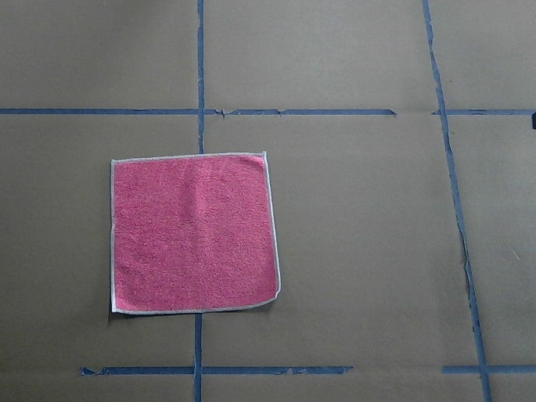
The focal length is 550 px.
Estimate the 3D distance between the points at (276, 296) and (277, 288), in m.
0.01
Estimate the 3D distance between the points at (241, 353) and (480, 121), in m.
0.54
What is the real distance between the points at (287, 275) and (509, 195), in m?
0.37
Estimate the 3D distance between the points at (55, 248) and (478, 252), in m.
0.63
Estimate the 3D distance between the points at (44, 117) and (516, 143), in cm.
76.6
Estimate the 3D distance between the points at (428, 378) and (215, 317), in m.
0.30
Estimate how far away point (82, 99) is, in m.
0.90
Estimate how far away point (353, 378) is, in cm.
75.7
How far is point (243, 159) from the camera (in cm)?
86.4
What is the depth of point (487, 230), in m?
0.83
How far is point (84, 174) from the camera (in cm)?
85.9
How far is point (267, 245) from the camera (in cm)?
81.6
